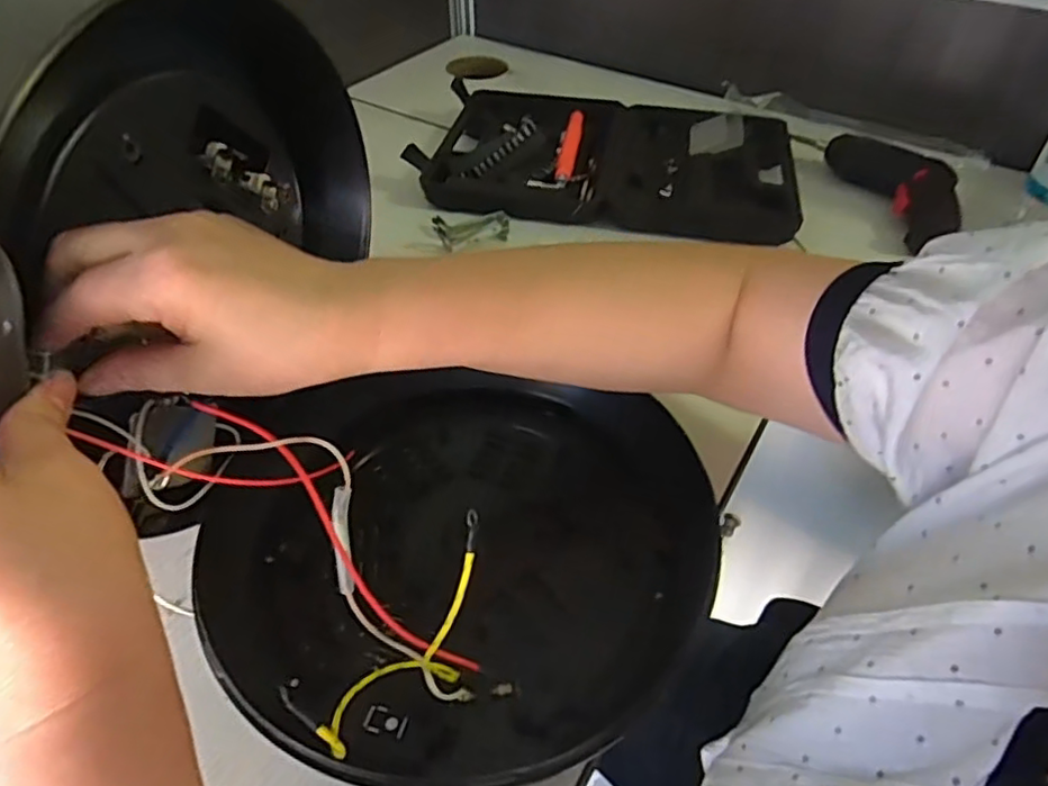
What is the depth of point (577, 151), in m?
0.640
